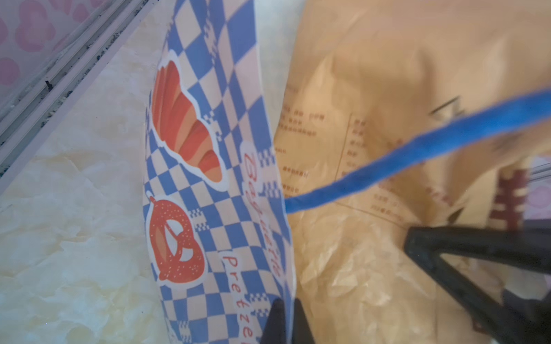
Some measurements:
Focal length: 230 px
> Report the depth value at the spot at [191, 235]. Reply in plain English.
Somewhere near 13.4 cm.
> Is the spot at [222, 118] less than 4 cm from the camera?
nope
> Depth reading at the spot at [135, 221]? Reply in plain English.
Looks like 30.8 cm.
> Between the spot at [14, 13] and the spot at [469, 230], how far is it? Reply in plain English.
I'd say 51.1 cm.
